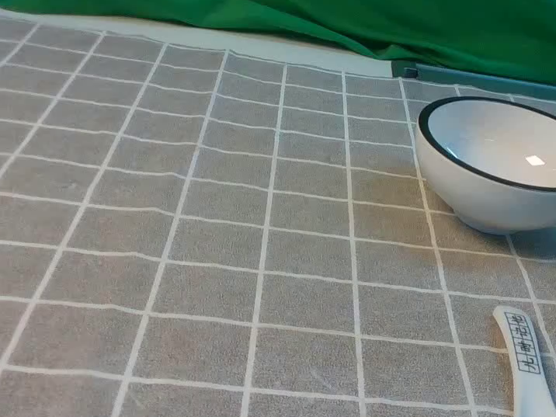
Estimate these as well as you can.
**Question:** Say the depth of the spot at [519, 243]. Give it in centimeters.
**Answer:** It's roughly 39.8 cm from the lens.

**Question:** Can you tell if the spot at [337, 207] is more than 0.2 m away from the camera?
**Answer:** yes

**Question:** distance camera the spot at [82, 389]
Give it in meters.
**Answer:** Maybe 0.278 m.

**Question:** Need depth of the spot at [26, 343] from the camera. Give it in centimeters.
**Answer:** Approximately 29.5 cm.

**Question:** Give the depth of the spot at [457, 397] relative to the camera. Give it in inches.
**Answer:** Approximately 11.5 in.

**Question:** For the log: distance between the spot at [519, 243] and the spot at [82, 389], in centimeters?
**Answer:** Somewhere around 25.1 cm.

